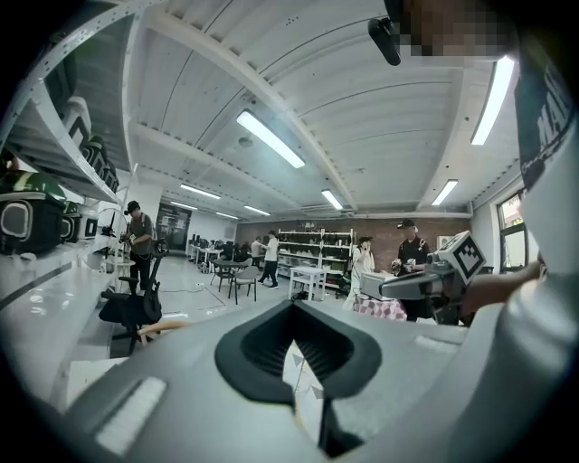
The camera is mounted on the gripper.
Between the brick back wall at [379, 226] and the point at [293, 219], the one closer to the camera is the brick back wall at [379, 226].
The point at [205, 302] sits 2.1 meters from the camera.
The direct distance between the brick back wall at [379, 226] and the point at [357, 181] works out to 1.9 meters.
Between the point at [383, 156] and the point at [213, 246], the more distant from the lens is the point at [213, 246].
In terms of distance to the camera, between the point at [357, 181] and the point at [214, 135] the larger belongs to the point at [357, 181].
